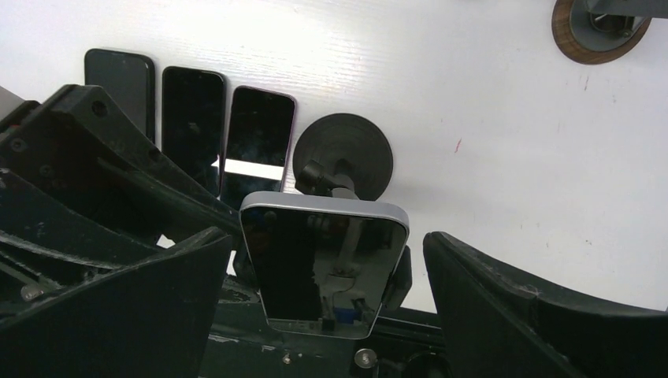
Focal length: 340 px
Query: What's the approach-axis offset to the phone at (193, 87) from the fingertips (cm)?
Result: 24.1 centimeters
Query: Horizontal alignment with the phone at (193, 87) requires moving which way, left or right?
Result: Left
